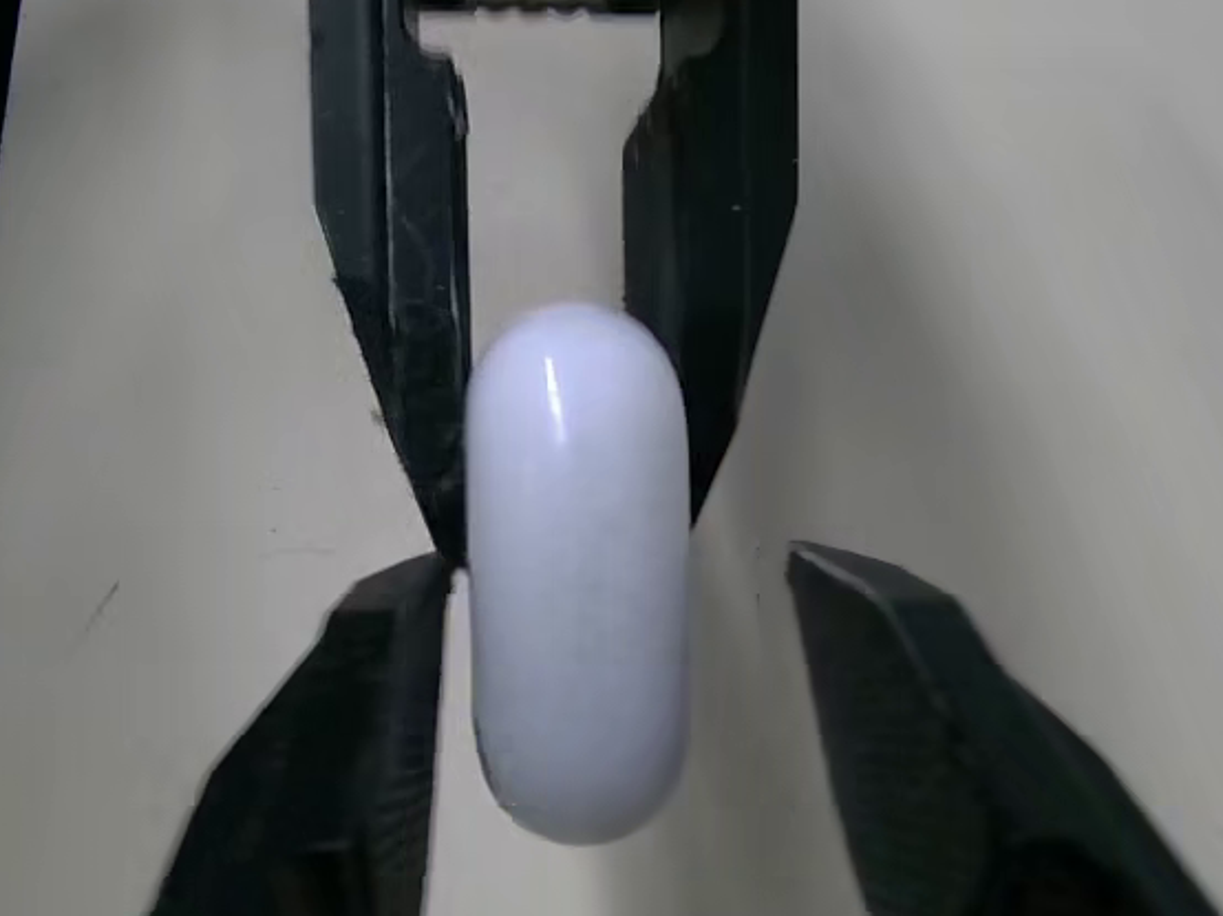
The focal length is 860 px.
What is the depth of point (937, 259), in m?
0.207
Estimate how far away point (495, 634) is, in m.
0.081
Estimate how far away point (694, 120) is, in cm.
9.8
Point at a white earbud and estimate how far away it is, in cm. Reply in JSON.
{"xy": [579, 449], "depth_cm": 7.8}
